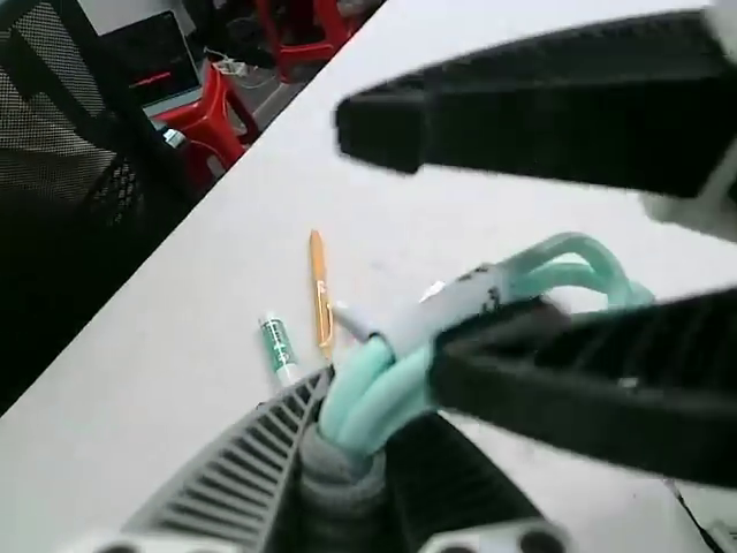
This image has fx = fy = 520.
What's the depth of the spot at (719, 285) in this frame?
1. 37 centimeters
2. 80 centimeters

1.

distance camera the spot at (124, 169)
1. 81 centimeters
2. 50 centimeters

1.

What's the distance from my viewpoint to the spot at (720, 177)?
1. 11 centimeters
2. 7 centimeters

1.

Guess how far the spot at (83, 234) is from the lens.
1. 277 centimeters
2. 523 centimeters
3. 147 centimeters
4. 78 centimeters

4.

